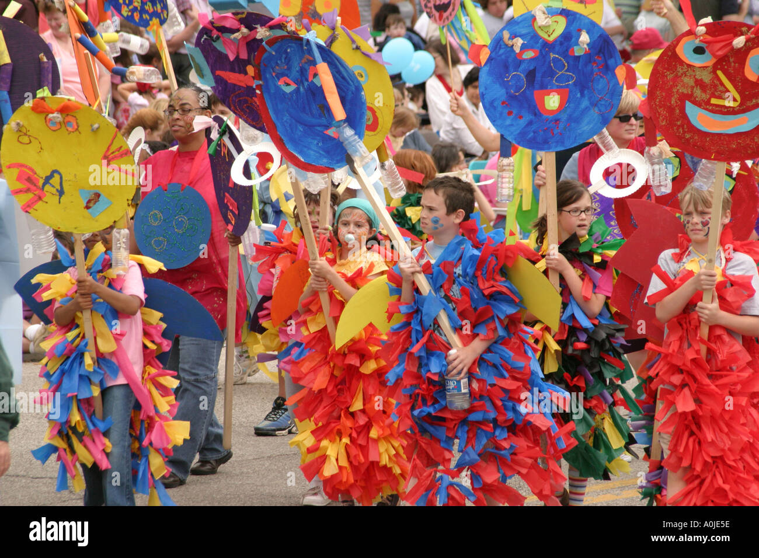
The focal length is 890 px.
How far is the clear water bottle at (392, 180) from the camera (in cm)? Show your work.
Endpoints: (383, 162), (400, 197)
Real span ≈ 17.5 cm
Span in pixels = sqrt((400 - 383)^2 + (197 - 162)^2) = 39 px
Distance = focal length * real span / span in pixels = 890 * 17.5 / 39 = 399.4 cm
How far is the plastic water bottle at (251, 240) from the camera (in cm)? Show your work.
Endpoints: (254, 222), (243, 254)
Real span ≈ 18.0 cm
Span in pixels = sqrt((254 - 243)^2 + (254 - 222)^2) = 34 px
Distance = focal length * real span / span in pixels = 890 * 18.0 / 34 = 471.2 cm
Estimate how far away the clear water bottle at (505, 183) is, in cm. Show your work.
Endpoints: (506, 157), (504, 203)
Real span ≈ 22.4 cm
Span in pixels = sqrt((506 - 504)^2 + (203 - 157)^2) = 46 px
Distance = focal length * real span / span in pixels = 890 * 22.4 / 46 = 433.4 cm
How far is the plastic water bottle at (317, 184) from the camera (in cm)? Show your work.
Endpoints: (303, 184), (329, 184)
Real span ≈ 11.3 cm
Span in pixels = 329 - 303 = 26 px
Distance = focal length * real span / span in pixels = 890 * 11.3 / 26 = 386.8 cm
